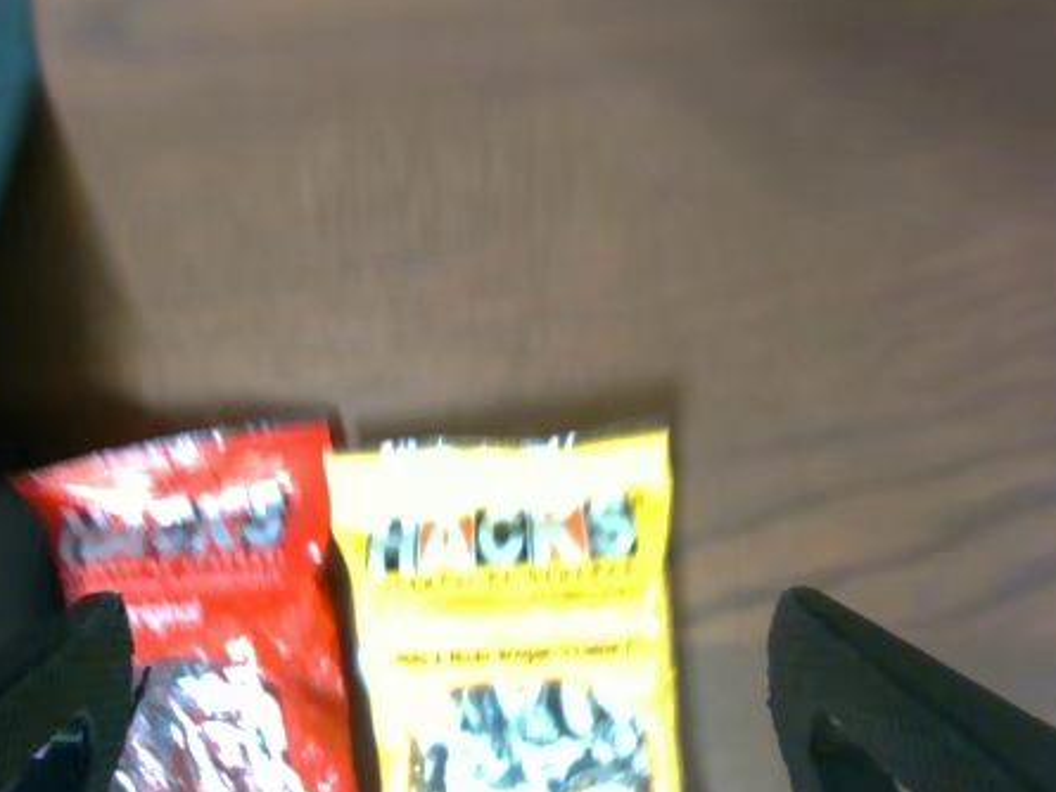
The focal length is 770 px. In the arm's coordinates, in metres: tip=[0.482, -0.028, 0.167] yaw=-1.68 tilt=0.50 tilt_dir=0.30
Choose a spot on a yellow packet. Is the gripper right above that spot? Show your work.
Yellow packet: at (501, 539)
Spot straight below the gripper: (546, 491)
Offset right in the image ≈ -0.014 m
Offset up in the image ≈ -0.015 m
Image right, in the arm's axes = (cos(yaw), sin(yaw)) = (cos(-1.68), sin(-1.68)) = (-0.109, -0.994)
Image up, in the arm's axes = (-sin(yaw), cos(yaw)) = (0.994, -0.109)
Move = offset right × image right + offset up × image up = -0.014 × (-0.109, -0.994) + (-0.015) × (0.994, -0.109) = (-0.013, 0.016) m
Target = tip + move = (0.482, -0.028) + (-0.013, 0.016) = (0.469, -0.012) m
Length of the move = √((-0.013)² + 0.016²) = 0.021 m
Lined up (within 0.02 m)? 0.021 ≥ 0.02, so no
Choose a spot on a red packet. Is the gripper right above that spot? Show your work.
Red packet: at (186, 515)
Spot straight below the gripper: (546, 491)
Offset right in the image ≈ -0.129 m
Offset up in the image ≈ -0.012 m
Image right, in the arm's axes = (cos(yaw), sin(yaw)) = (cos(-1.68), sin(-1.68)) = (-0.109, -0.994)
Image up, in the arm's axes = (-sin(yaw), cos(yaw)) = (0.994, -0.109)
Move = offset right × image right + offset up × image up = -0.129 × (-0.109, -0.994) + (-0.012) × (0.994, -0.109) = (0.002, 0.130) m
Target = tip + move = (0.482, -0.028) + (0.002, 0.130) = (0.484, 0.102) m
Length of the move = √(0.002² + 0.130²) = 0.130 m
Lined up (within 0.02 m)? 0.130 ≥ 0.02, so no
